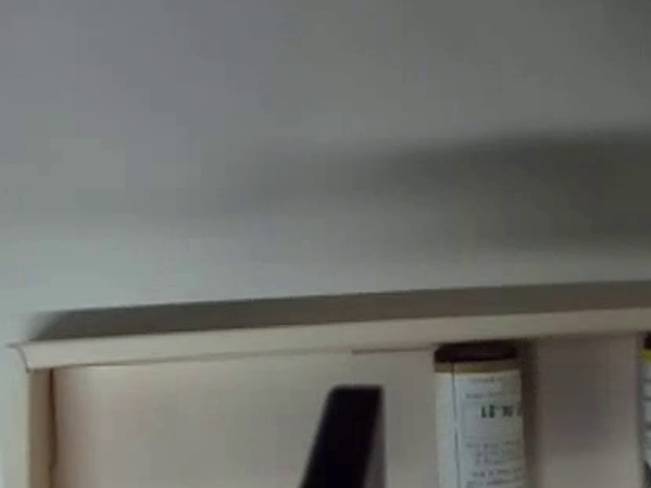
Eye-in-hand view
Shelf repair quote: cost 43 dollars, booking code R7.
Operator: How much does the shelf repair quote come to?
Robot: The shelf repair quote comes to 43 dollars.
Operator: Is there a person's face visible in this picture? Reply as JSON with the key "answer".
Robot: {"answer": "no"}
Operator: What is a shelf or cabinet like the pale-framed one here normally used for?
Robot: Storing or displaying things
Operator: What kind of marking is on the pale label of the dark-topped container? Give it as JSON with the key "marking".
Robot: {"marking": "printed text"}
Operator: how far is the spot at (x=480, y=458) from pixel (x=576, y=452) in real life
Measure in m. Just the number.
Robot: 0.037
